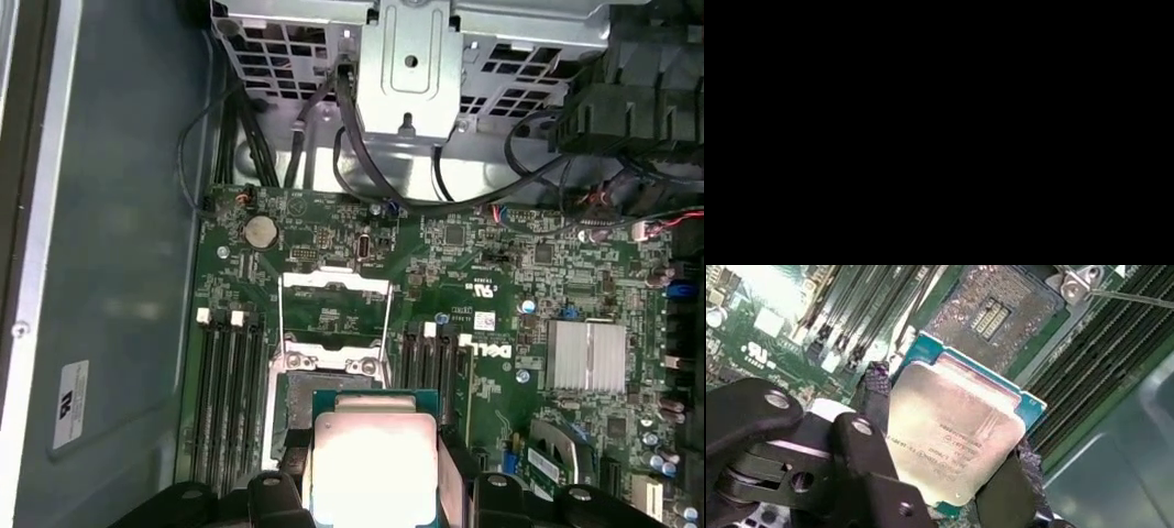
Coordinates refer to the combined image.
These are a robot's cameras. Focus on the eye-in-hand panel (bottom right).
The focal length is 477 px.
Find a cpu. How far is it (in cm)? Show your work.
Position in the image: (962, 442)
Endpoints: (889, 392), (1002, 463)
Span in pixels = sqrt((1002 - 889)^2 + (463 - 392)^2) = 133 px
Physical span ≈ 4.2 cm
Distance = focal length * physical span / span in pixels = 477 * 4.2 / 133 = 15.1 cm
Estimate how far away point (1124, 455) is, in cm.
24.7
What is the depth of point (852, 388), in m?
0.273
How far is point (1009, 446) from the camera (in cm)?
14.8
